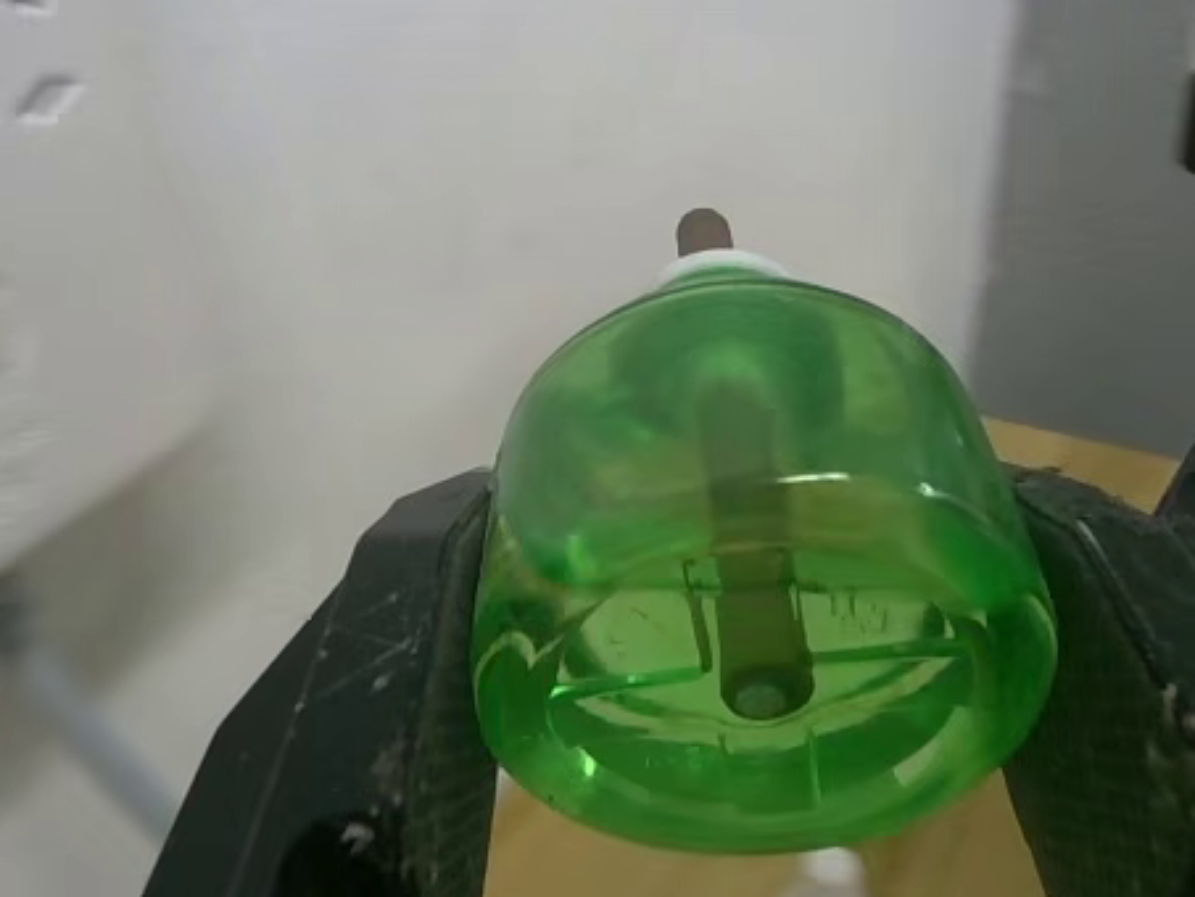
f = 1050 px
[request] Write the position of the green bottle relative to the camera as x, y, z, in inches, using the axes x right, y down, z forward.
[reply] [0.3, 0.6, 2.9]
